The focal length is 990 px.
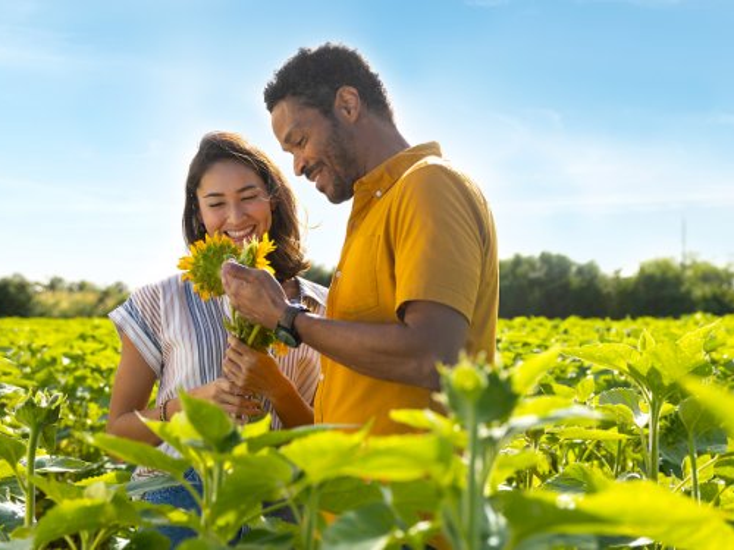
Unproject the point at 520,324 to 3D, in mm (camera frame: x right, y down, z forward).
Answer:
(1695, 551, 10933)

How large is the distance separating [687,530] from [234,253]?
1.73 meters

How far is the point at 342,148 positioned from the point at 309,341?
0.57 m

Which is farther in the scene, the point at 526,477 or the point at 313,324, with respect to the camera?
the point at 526,477

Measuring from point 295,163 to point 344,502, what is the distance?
1476mm

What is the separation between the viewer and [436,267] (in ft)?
6.39

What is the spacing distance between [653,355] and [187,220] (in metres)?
2.18

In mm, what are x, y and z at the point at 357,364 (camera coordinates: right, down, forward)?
(-20, 183, 2021)

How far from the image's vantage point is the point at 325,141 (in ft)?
7.97

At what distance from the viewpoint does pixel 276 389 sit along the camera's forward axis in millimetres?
2651

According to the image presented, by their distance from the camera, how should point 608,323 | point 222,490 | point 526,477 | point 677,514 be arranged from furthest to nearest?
point 608,323
point 526,477
point 222,490
point 677,514

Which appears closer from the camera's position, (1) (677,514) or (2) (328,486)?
(1) (677,514)

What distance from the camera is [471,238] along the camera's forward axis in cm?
204

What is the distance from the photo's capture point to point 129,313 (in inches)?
124

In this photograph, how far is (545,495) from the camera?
89cm

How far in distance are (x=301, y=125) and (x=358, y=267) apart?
443 mm

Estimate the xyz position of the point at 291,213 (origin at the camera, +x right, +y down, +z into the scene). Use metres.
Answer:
(-0.26, -0.21, 3.40)

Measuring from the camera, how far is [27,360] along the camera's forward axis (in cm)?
705

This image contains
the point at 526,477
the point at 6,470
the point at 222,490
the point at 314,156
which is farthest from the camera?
the point at 526,477

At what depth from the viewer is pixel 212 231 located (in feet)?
10.3

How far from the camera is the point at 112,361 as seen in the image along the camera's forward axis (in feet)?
21.4

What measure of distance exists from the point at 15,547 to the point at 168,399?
1960 mm

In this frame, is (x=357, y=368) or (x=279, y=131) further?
(x=279, y=131)
